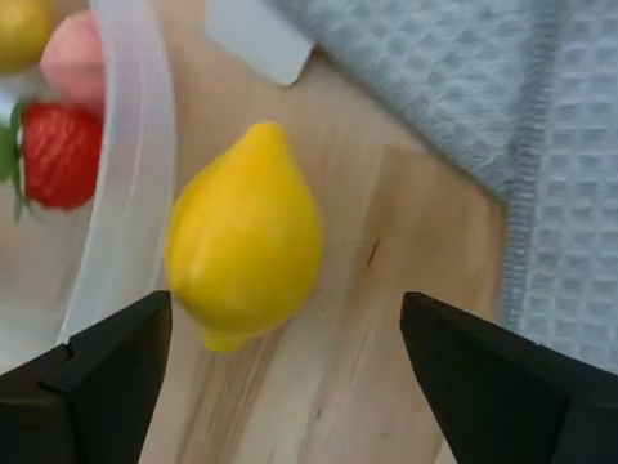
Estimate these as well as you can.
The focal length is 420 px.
### After a top-bottom mirror of this image, would the red berry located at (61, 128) sit in the left or right half?
Left

### If you pan a magnifier upward starting at the photo's bottom edge, which of the lemon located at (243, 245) or the red berry does it pass over first?
The lemon

### If the camera were pointing due north, would the lemon be west or east of the red berry?
East

### Printing this photo line by line beginning at the top, would the lemon start printing later than the red berry?
Yes

